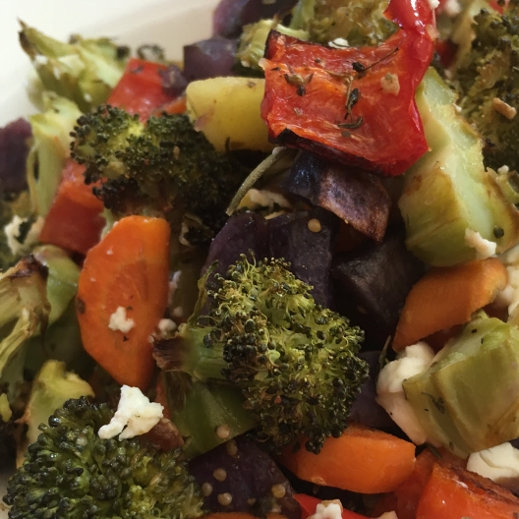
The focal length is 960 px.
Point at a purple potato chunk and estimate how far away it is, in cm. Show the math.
Pixel: (280, 246)
Opposite edges: (213, 239), (332, 252)
Size in the image = sqrt((332 - 213)^2 + (252 - 239)^2) = 120 px
Real size: about 2.6 cm
Distance = focal length * real size / size in the image = 960 * 2.6 / 120 = 20.8 cm
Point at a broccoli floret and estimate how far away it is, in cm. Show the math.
Pixel: (272, 352)
Opposite edges: (200, 299), (349, 411)
Size in the image = sqrt((349 - 200)^2 + (411 - 299)^2) = 186 px
Real size: about 3.8 cm
Distance = focal length * real size / size in the image = 960 * 3.8 / 186 = 19.6 cm
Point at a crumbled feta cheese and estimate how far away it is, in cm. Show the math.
Pixel: (395, 388)
Opposite edges: (401, 429), (407, 347)
Size in the image = sqrt((407 - 401)^2 + (429 - 347)^2) = 82 px
Real size: about 1.8 cm
Distance = focal length * real size / size in the image = 960 * 1.8 / 82 = 21.1 cm
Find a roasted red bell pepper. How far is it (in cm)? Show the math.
Pixel: (353, 90)
Opposite edges: (270, 138), (433, 45)
Size in the image = sqrt((433 - 270)^2 + (138 - 45)^2) = 188 px
Real size: about 4.1 cm
Distance = focal length * real size / size in the image = 960 * 4.1 / 188 = 20.9 cm
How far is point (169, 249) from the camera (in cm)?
23.1
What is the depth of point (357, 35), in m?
0.23
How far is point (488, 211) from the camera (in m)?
0.21
